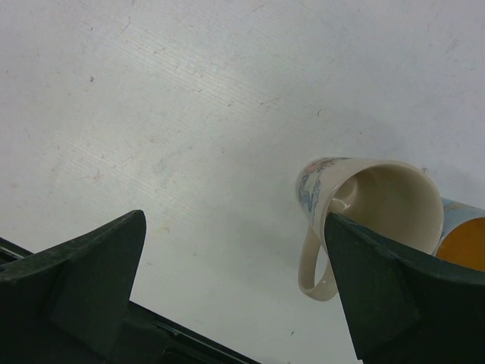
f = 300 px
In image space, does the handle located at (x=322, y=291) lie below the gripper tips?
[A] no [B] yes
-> B
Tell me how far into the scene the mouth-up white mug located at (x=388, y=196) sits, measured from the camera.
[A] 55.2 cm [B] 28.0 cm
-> B
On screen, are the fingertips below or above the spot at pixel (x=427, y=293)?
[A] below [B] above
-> B
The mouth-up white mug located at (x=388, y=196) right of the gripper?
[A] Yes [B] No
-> A
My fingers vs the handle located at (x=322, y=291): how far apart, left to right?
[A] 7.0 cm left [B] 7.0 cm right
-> B
